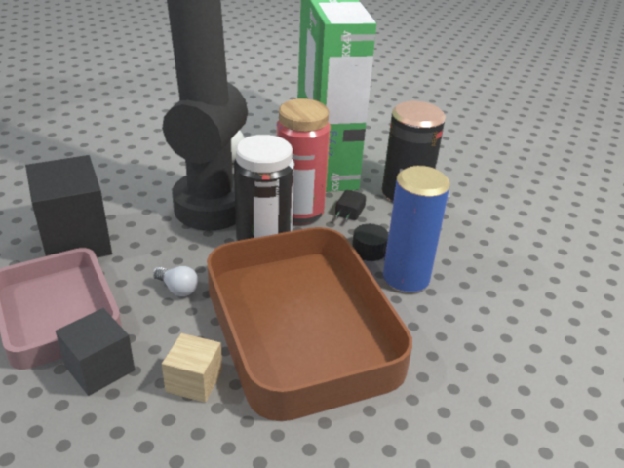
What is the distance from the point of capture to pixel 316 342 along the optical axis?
0.62 metres

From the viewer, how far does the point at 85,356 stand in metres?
0.54

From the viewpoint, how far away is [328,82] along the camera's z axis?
754 millimetres

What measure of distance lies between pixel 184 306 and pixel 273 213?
0.14m

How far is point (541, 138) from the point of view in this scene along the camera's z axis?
1.00 metres

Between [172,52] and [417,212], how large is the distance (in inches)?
30.36

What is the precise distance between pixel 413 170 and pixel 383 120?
0.41 metres

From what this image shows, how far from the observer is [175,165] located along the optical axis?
885 mm

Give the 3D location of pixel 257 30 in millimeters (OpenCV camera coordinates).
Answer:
(-113, -427, 1337)

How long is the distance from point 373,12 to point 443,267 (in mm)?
931

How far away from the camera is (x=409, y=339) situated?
58.2 centimetres

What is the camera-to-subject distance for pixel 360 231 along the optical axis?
2.427ft

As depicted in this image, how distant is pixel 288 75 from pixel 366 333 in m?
0.66

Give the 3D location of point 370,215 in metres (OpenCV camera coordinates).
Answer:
(0.074, -0.023, 0.808)

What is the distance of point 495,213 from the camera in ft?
2.71

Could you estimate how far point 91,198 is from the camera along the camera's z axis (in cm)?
67.2

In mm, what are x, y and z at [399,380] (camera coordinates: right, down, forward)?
(80, 134, 579)

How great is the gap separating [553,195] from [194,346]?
0.55 meters
